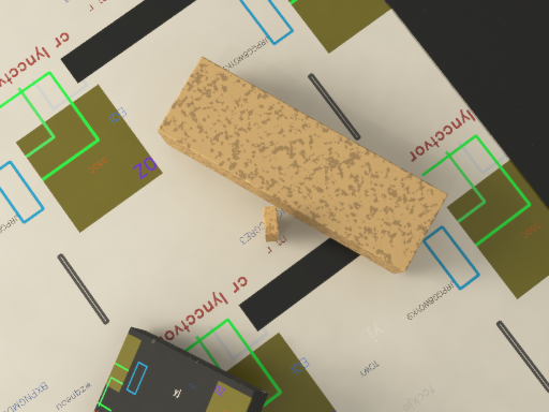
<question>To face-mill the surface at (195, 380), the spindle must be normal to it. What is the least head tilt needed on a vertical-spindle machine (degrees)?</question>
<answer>29</answer>
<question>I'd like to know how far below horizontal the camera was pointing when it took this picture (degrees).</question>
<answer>83</answer>
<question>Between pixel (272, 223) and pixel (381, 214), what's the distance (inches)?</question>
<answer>3</answer>
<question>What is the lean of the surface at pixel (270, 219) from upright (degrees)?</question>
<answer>90</answer>
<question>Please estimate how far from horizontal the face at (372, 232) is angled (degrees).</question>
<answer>0</answer>
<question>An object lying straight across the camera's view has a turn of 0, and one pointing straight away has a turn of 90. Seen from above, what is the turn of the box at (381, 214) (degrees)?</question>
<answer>30</answer>
